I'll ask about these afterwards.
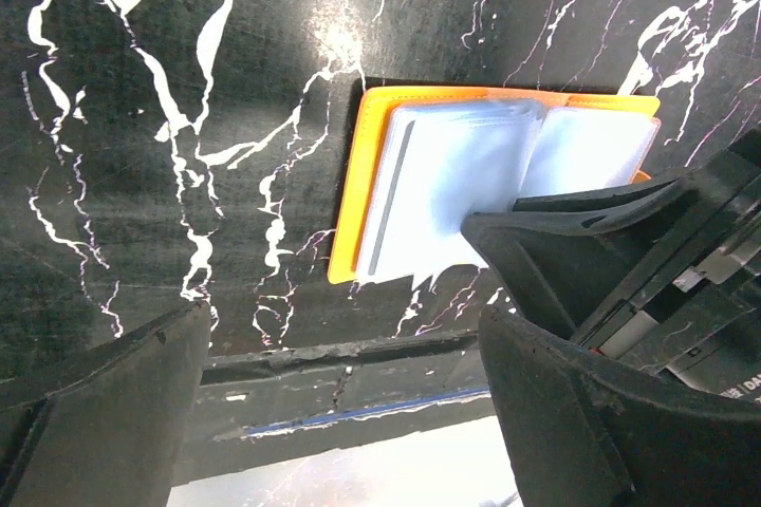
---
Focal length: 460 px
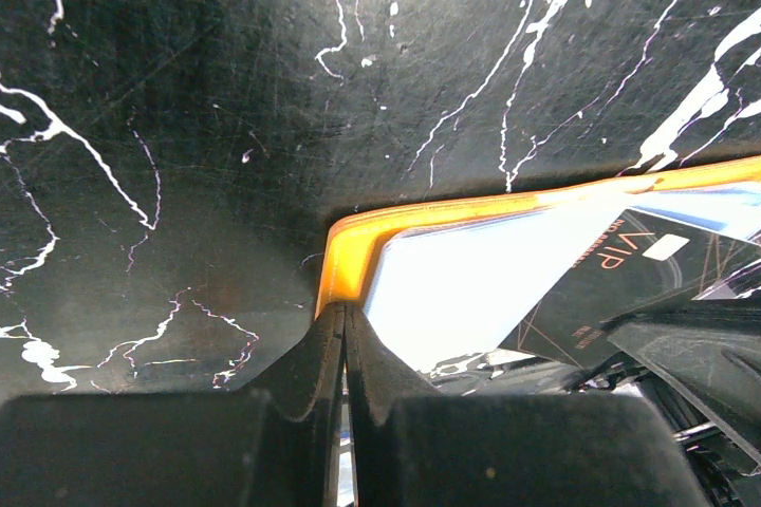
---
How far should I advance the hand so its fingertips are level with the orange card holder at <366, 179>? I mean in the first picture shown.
Along where the gripper points, the separation between its tips and the orange card holder at <366, 179> is 2.9 in.

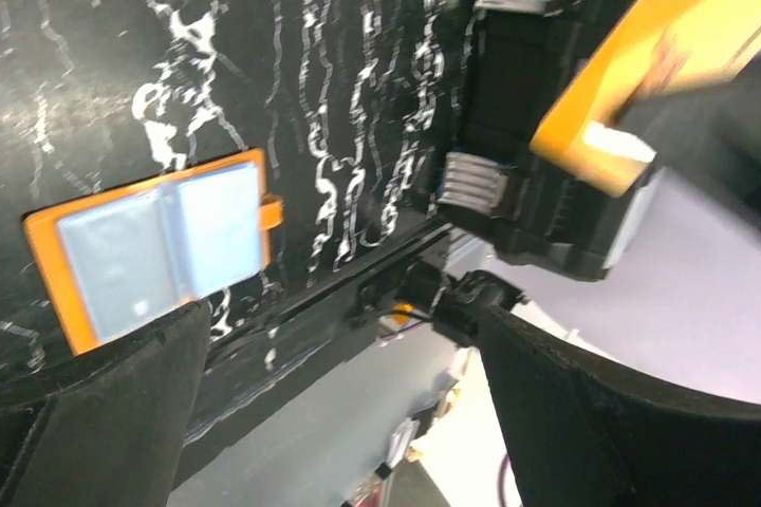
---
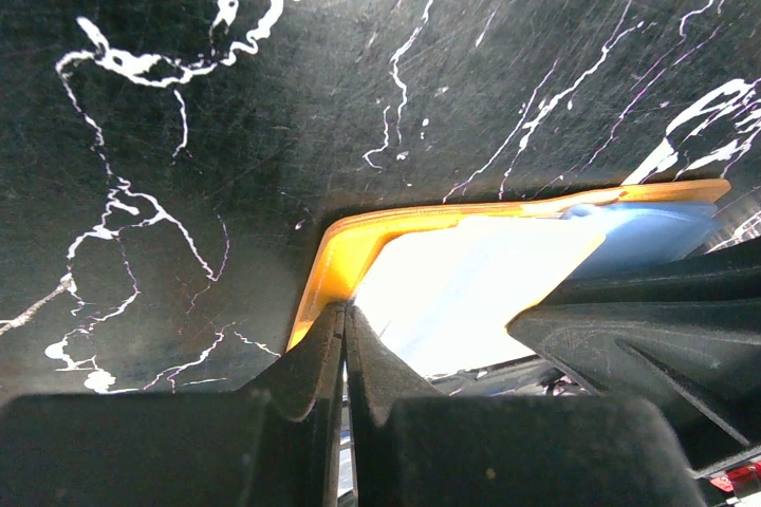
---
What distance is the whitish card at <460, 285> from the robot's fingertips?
The whitish card at <460, 285> is located 1.6 in from the end effector's fingertips.

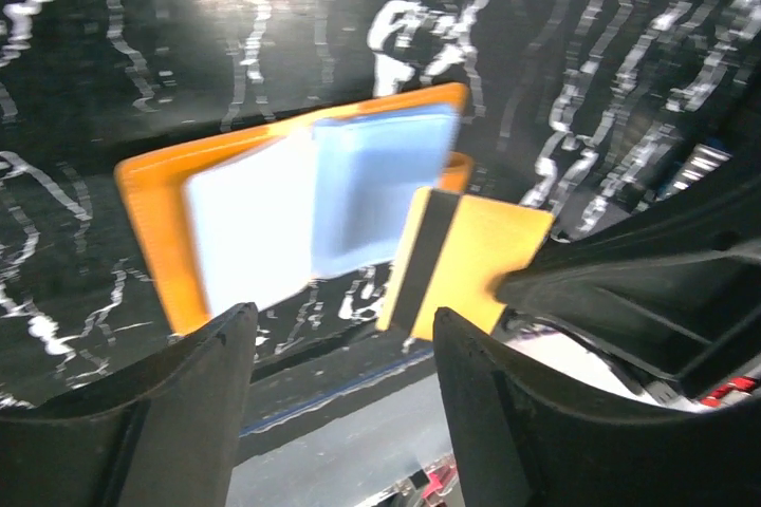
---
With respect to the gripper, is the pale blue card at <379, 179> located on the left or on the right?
With the gripper as reference, the pale blue card at <379, 179> sits to the right.

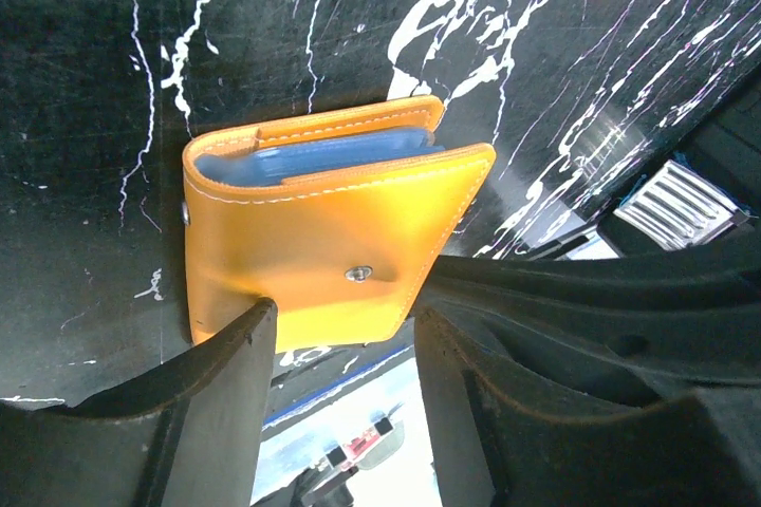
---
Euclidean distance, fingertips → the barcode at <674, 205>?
The distance from the fingertips to the barcode at <674, 205> is 14.9 in.

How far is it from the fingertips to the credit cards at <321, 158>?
From the fingertips, the distance to the credit cards at <321, 158> comes to 2.3 in.

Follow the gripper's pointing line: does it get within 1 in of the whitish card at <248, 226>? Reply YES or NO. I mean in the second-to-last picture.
NO.

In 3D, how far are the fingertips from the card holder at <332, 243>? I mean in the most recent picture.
The Euclidean distance from the gripper fingertips to the card holder at <332, 243> is 1.4 in.

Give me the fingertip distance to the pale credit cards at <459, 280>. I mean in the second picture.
The distance from the fingertips to the pale credit cards at <459, 280> is 1.5 in.

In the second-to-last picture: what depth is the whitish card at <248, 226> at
Seen from the camera, the whitish card at <248, 226> lies at a depth of 7.6 in.

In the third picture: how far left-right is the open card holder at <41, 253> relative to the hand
To be in line with the open card holder at <41, 253>, the fingertips should slide 6.6 in left.

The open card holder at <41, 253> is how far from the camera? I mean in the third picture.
The distance between the lens and the open card holder at <41, 253> is 9.9 in.

